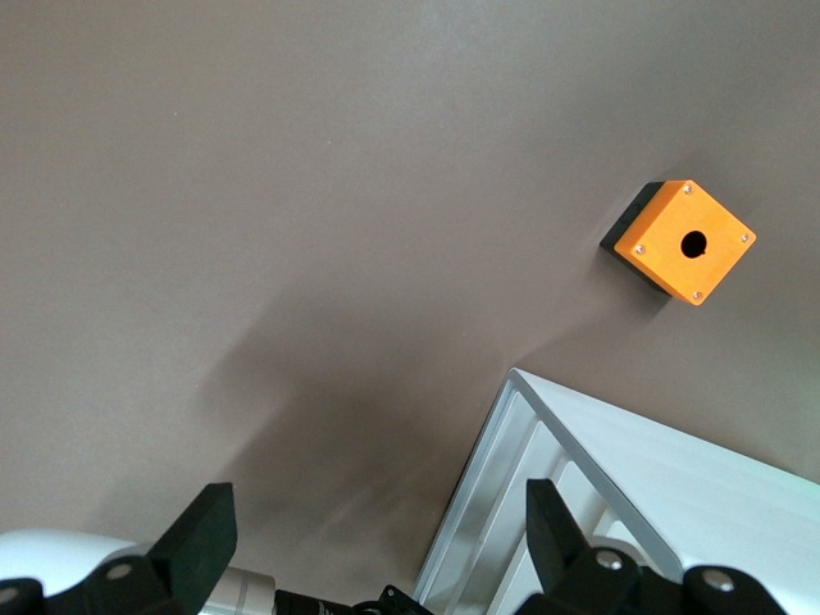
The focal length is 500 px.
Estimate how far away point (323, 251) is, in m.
0.45
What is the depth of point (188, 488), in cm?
49.3
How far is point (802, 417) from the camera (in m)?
0.50
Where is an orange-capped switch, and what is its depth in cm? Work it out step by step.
Location: (675, 236)
Opposite edges: (633, 202), (724, 275)
Apparent span = √((724 − 633)² + (275 − 202)²) = 117 px
True span ≈ 9.6 cm
Depth = focal length × true span ÷ apparent span = 500 × 9.6 ÷ 117 = 41.0 cm
